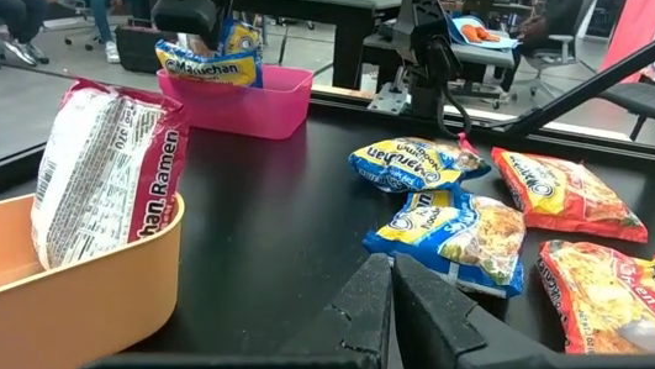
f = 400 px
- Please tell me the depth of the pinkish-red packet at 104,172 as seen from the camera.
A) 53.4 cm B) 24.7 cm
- B
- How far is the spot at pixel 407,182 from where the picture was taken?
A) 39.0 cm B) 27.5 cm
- A
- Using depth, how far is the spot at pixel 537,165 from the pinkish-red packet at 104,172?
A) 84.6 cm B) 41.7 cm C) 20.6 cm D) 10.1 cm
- B
